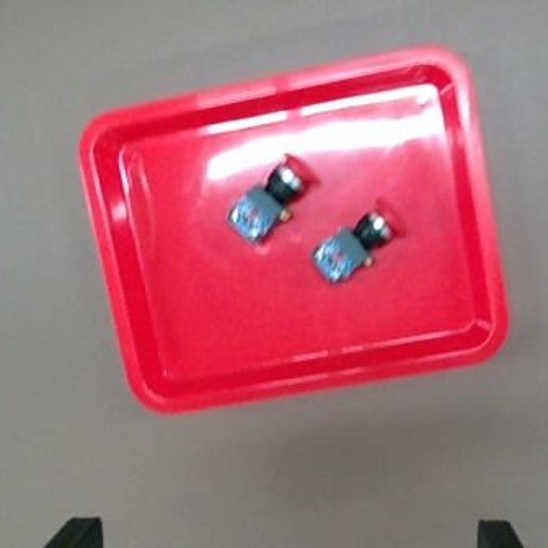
Prompt: tcp to the red tray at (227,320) along the approach axis, how far
Round it.
Response: ~41cm

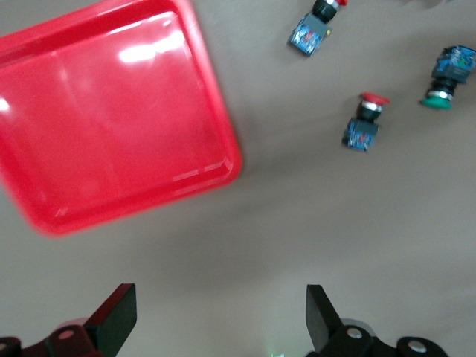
Prompt: tcp to the red tray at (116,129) along the approach axis, how far
Round it.
Response: ~26cm

